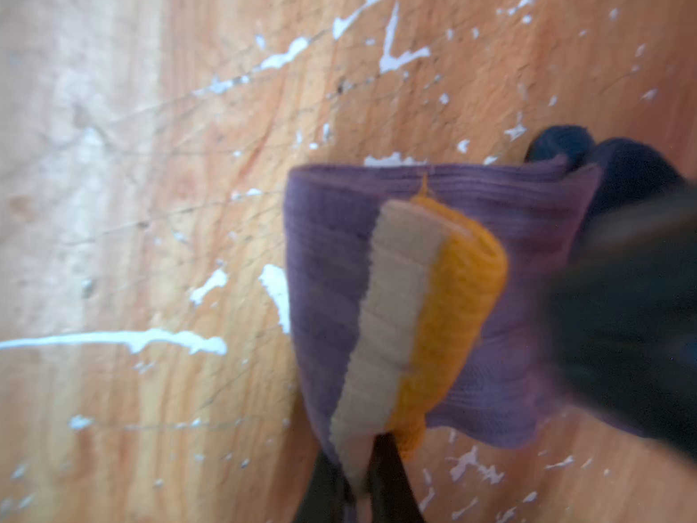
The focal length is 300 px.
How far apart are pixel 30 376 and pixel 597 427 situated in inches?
9.58

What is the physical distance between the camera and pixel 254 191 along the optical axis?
79mm

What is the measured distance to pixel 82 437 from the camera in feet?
0.27

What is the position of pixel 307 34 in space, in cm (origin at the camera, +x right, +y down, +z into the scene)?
(-1.0, -5.3, 7.4)

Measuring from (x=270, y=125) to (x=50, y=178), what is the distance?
4.8 centimetres

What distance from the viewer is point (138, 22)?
0.207 feet

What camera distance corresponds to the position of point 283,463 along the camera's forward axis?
103 mm

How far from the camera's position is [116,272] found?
0.07 metres

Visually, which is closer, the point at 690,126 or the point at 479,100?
the point at 479,100

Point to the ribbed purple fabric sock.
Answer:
(332,279)

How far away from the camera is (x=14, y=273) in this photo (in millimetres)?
68

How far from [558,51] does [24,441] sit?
18.7 centimetres

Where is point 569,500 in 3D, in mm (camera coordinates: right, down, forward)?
(131, 132, 178)

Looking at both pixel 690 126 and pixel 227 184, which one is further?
pixel 690 126

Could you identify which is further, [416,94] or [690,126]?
[690,126]

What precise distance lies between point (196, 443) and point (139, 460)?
14mm

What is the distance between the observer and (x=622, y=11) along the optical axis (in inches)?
4.05

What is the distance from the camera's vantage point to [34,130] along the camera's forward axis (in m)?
0.06
